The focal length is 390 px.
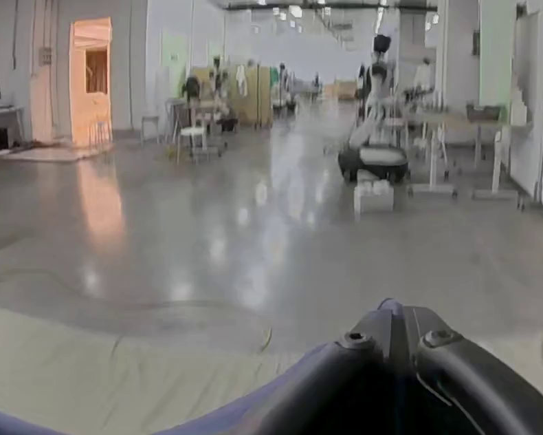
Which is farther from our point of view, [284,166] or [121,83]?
[121,83]

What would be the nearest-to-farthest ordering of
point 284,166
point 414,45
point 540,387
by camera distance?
1. point 540,387
2. point 284,166
3. point 414,45

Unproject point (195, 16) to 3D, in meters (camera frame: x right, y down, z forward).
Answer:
(-1.664, -3.666, 6.842)

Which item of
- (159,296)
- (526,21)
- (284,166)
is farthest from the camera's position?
(284,166)

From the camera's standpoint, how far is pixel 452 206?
310.4 centimetres

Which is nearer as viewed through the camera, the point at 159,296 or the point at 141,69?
the point at 159,296

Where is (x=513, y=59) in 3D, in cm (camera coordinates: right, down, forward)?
(207.8, -137.0, 274.2)

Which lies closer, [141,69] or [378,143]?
[378,143]

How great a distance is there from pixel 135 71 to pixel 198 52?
133.3cm

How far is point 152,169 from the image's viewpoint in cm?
508.3

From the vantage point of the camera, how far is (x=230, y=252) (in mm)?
2672

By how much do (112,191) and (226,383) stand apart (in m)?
3.84

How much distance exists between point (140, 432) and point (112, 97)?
6.96 m

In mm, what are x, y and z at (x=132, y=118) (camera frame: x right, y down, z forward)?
(-2565, -1622, 6733)

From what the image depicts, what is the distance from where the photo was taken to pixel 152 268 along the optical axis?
2.51 metres

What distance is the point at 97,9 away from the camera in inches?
246.57

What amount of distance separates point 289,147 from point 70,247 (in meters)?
3.73

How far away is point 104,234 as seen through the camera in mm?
3084

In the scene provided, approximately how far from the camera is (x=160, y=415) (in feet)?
2.43

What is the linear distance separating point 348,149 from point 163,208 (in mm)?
1896

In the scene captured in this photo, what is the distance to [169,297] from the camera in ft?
7.11

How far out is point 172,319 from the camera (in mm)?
1957

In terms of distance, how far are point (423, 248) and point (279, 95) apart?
205.27 inches
